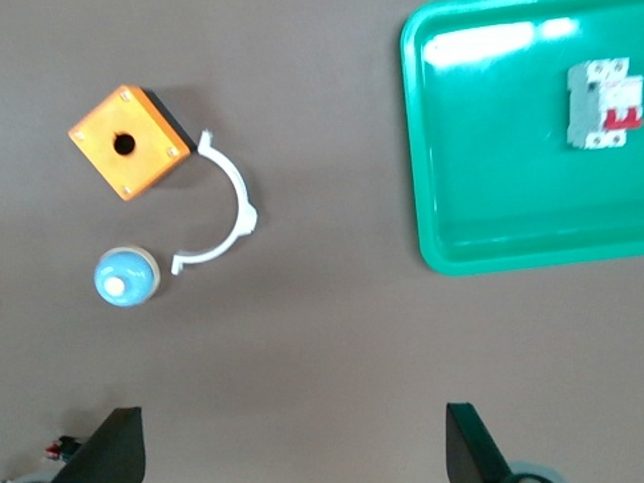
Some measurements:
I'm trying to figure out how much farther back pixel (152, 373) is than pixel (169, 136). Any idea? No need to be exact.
Pixel (152, 373) is farther by 13 centimetres.
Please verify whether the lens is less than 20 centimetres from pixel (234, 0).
no
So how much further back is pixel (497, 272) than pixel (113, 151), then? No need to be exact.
Pixel (497, 272) sits 8 centimetres further back.
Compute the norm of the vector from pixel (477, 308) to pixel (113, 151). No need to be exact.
roughly 40 centimetres
